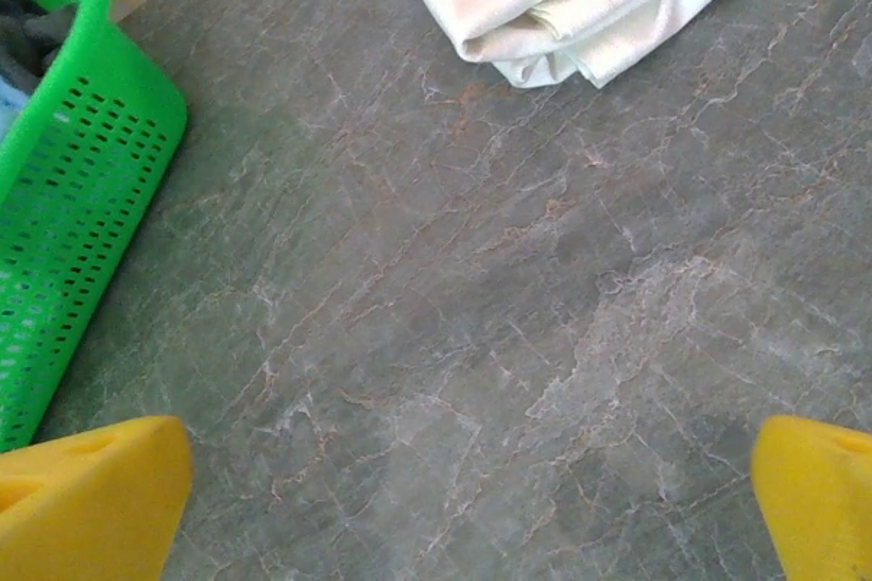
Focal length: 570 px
the green perforated plastic basket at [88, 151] along-axis offset from the fingertips	21 centimeters
the green perforated plastic basket side relative to gripper (left/right)	left
